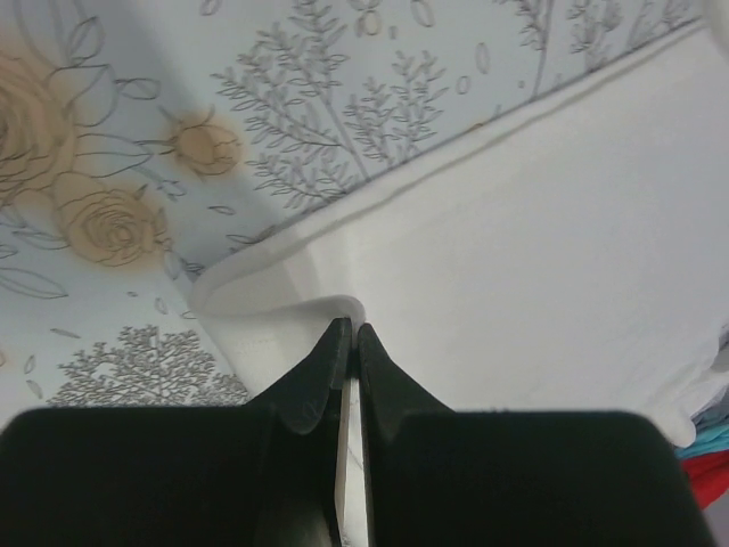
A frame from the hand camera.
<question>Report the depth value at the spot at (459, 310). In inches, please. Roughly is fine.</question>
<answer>~9in</answer>
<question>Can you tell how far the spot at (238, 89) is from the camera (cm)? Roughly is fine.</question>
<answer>~13cm</answer>
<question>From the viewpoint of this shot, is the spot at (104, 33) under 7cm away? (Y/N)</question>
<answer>N</answer>
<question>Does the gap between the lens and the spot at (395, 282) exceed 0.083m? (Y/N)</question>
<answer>Y</answer>
